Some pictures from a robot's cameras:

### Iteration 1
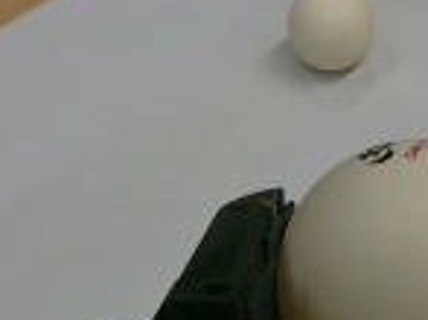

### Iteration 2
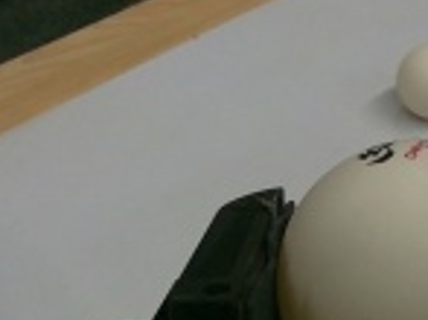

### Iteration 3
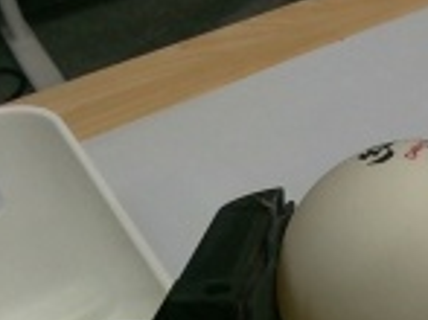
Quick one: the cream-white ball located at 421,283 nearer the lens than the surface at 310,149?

Yes

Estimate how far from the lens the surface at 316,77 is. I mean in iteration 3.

41.5 centimetres

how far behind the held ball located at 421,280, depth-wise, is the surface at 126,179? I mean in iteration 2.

27.7 centimetres

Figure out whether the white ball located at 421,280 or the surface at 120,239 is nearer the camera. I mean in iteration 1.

The white ball located at 421,280

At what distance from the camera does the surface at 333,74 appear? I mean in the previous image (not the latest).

38.2 centimetres

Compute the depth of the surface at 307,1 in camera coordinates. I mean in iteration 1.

28.6 centimetres

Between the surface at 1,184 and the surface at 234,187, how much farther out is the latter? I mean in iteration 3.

7.8 centimetres

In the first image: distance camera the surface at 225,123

29.5 centimetres

